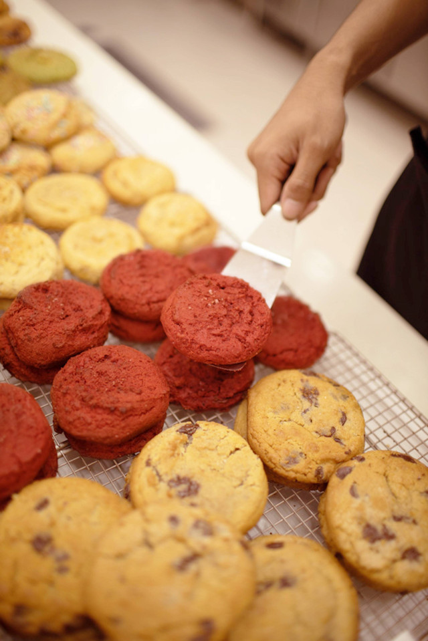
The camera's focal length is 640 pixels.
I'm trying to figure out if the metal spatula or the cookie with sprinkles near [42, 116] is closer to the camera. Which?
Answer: The metal spatula.
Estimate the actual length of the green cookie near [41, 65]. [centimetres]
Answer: 9 centimeters.
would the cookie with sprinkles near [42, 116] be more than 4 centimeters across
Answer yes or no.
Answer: Yes.
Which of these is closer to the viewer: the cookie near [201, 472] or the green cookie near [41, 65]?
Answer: The cookie.
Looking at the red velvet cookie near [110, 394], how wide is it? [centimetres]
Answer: 9 centimeters.
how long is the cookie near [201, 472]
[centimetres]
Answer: 10 centimeters.
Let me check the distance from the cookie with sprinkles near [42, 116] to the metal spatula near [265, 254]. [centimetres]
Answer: 35 centimeters.
